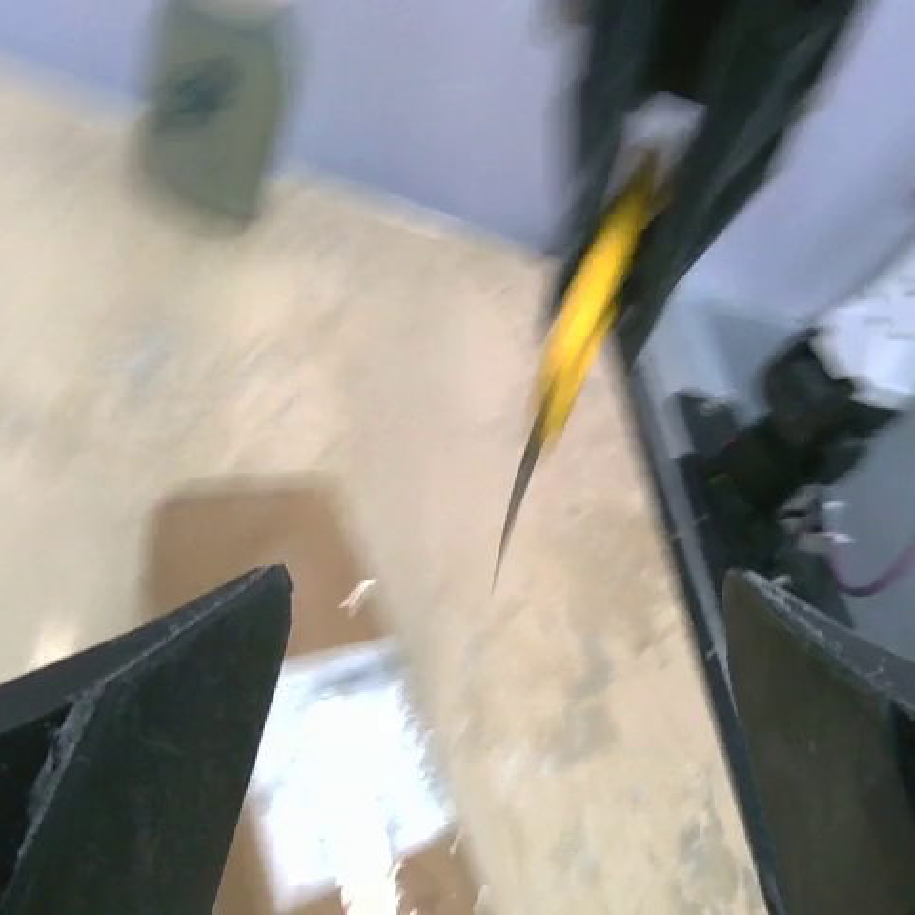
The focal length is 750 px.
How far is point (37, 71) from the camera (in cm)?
49.0
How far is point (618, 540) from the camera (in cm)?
48.9
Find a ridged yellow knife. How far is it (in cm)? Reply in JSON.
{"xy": [580, 328], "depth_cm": 15.8}
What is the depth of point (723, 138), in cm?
15.8
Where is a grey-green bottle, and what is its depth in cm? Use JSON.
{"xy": [220, 81], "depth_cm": 44.1}
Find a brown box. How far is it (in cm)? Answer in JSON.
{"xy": [216, 532], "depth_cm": 29.1}
